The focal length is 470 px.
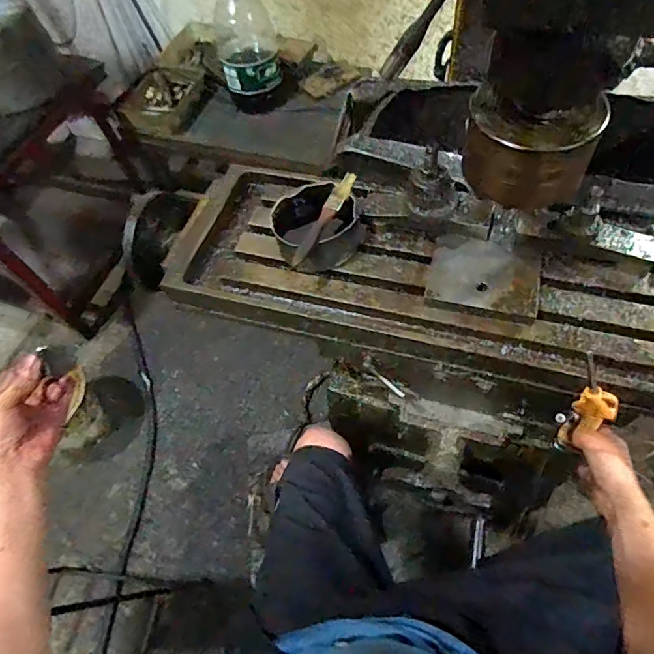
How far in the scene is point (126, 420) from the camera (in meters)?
1.469

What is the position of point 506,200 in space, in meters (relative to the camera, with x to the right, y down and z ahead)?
(0.191, -0.134, 0.492)

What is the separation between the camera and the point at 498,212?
56.5cm

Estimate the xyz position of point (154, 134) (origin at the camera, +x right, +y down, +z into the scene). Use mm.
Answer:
(-579, -649, 1602)

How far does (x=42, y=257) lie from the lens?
1961 mm

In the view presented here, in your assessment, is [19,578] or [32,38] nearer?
[19,578]

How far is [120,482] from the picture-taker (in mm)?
1420

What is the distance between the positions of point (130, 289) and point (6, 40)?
0.786 m

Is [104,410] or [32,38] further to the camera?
[104,410]

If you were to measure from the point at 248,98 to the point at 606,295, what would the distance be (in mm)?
1283

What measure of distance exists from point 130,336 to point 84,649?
0.902 m

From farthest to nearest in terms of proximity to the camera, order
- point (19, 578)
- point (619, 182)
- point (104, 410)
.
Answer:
point (104, 410) > point (619, 182) > point (19, 578)

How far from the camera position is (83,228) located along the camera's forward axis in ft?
5.886

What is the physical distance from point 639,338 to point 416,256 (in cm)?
27.3

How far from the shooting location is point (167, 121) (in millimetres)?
1540

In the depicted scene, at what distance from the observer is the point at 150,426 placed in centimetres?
147.2

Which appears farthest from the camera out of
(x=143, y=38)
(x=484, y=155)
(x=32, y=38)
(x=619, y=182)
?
(x=143, y=38)

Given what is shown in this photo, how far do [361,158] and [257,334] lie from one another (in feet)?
3.309

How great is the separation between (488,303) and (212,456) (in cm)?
108.6

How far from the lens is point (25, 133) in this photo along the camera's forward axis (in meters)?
1.310

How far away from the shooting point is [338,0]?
1609 mm

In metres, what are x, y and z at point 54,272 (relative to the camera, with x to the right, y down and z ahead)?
(-1.008, -0.203, 1.776)

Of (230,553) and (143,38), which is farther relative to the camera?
(143,38)
